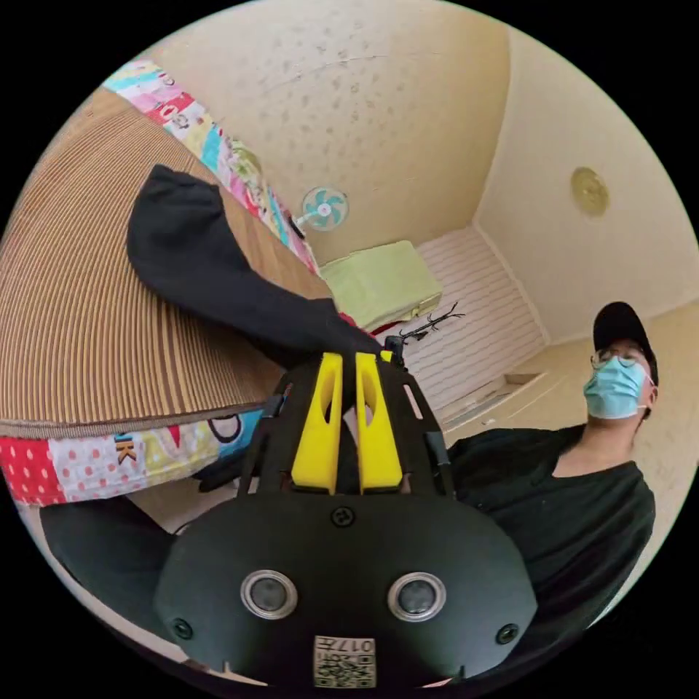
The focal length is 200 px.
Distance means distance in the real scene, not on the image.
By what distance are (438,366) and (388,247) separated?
73.38 inches

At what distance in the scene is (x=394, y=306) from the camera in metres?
2.587

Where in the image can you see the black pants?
(196, 266)

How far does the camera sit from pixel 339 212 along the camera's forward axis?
1553 millimetres

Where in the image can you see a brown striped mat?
(65, 306)

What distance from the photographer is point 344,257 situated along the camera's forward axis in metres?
2.668

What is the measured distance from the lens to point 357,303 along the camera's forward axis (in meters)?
2.599

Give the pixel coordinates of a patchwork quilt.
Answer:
(109,455)

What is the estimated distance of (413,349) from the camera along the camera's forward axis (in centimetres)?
286.4

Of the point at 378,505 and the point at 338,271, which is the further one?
the point at 338,271

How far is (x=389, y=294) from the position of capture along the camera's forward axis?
260.0 cm

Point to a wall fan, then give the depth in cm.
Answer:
(324, 210), 151.1 cm

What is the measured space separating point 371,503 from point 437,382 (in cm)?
300.8

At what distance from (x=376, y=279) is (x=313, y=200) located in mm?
1377

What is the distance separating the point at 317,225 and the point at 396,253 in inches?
56.04

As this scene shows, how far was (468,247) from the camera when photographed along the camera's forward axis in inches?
116.21

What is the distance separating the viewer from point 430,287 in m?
2.558

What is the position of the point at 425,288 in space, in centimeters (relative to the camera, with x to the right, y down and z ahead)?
(98.5, -93.0, 256.6)

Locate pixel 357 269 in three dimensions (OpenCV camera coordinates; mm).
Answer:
(64, -1208, 2640)
